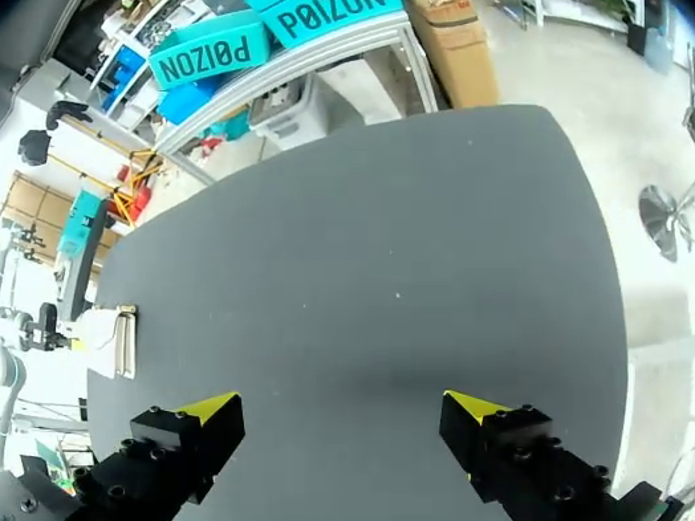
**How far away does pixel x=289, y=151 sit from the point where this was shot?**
15.4 inches

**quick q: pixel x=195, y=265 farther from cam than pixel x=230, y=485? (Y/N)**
Y

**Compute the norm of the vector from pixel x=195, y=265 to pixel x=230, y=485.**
12.9 inches

